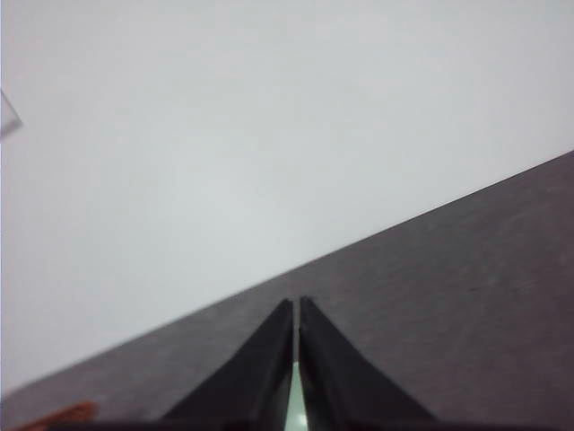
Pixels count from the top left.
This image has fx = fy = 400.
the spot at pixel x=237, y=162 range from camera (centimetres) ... 74.1
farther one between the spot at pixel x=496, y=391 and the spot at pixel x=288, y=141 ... spot at pixel x=288, y=141
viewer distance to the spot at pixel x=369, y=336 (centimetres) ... 46.1
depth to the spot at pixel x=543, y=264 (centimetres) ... 43.6
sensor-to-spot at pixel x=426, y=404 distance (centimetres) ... 33.5
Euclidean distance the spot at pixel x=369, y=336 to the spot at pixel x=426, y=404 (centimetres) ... 12.8
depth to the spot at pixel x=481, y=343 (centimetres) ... 37.0
